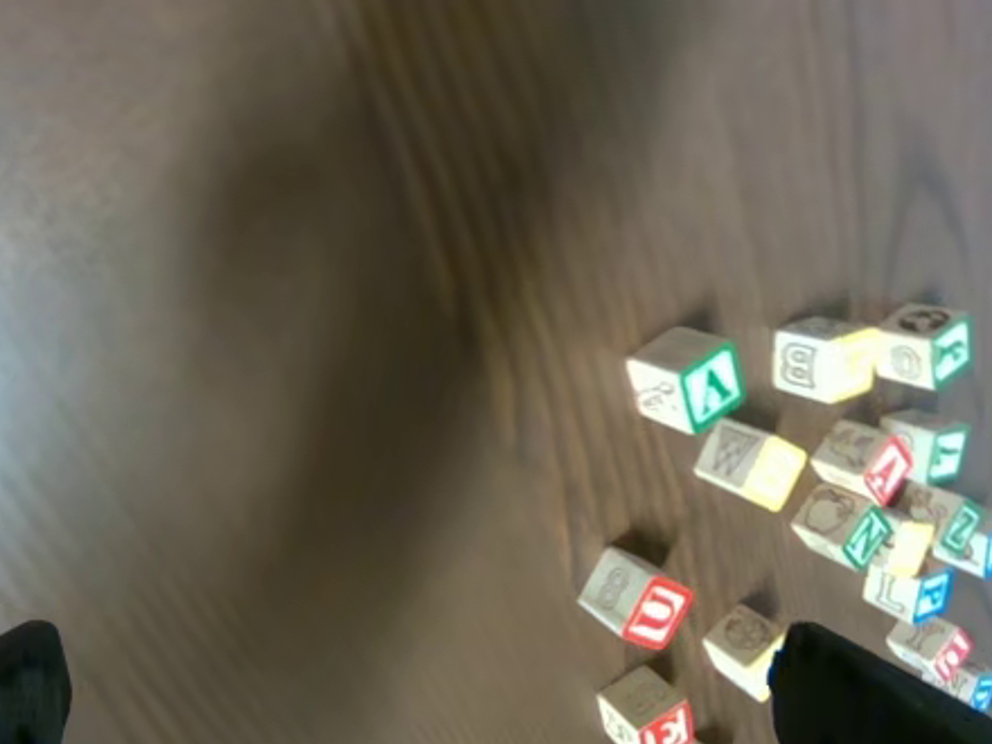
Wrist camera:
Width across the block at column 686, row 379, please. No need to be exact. 45 millimetres
